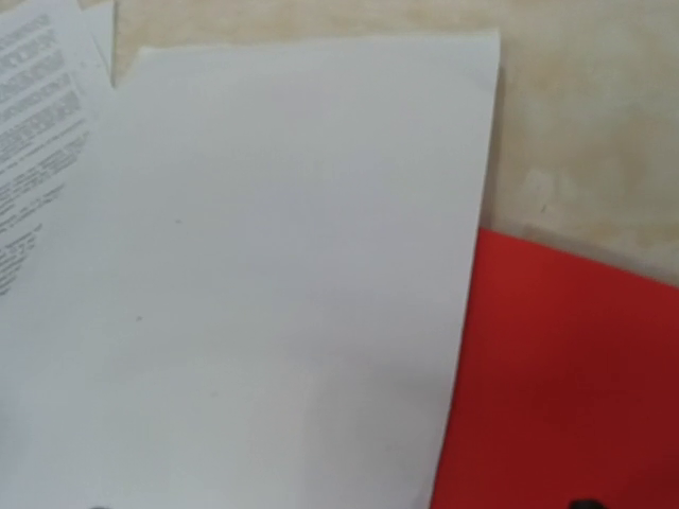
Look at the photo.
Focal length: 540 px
Prompt: What's the range from the camera to the blank white sheet @ [276, 265], in m? Reply in plain English.
Response: It's about 0.211 metres away.

Prompt: Which sits in front relative to the camera, the spot at [353, 20] or the red folder @ [573, 371]? Reply in plain English.
Response: The red folder @ [573, 371].

Prompt: Tell me if the spot at [335, 110] is beyond 0.5 metres from the camera. (Y/N)
Response: N

Prompt: From where the camera is, is the spot at [620, 322] the more distant one compared to the spot at [595, 494]? (Y/N)
Response: Y

Prompt: The spot at [279, 237]: how much farther than the spot at [561, 327], in m? Reply in plain English.
Response: 0.043 metres.

Prompt: what is distance of the spot at [433, 320] to the camera
Measure in m. Reply in plain English.
Response: I'd estimate 0.183 metres.

